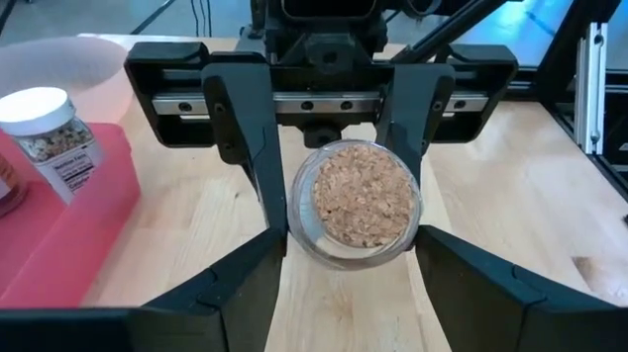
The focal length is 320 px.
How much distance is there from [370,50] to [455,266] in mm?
119

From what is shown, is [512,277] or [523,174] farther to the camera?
[523,174]

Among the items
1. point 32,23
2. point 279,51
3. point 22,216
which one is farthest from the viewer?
point 32,23

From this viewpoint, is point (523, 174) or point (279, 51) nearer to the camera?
point (279, 51)

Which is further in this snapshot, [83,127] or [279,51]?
[83,127]

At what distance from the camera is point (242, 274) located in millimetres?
71

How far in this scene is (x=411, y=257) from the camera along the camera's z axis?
0.262 meters

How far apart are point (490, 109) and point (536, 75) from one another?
34.6 centimetres

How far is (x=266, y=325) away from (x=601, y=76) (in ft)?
1.548

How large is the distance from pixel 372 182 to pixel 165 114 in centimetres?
12.6

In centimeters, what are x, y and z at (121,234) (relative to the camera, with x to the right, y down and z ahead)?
(-16.5, 5.1, 27.4)

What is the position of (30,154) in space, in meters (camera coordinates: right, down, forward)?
(-0.198, -0.015, 0.223)

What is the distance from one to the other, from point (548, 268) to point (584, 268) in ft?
0.101

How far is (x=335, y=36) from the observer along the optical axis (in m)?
0.151

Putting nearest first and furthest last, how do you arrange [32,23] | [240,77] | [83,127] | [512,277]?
[512,277] → [240,77] → [83,127] → [32,23]

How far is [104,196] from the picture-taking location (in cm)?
24.8

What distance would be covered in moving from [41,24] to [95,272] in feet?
11.459

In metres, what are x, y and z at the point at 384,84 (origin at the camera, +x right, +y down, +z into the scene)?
(0.036, -0.047, 0.165)

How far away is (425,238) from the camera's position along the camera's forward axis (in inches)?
3.92

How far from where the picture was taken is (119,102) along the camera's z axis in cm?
36.2

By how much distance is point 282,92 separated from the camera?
0.165 metres

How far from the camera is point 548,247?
0.888 feet

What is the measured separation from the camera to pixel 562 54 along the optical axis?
15.59 inches
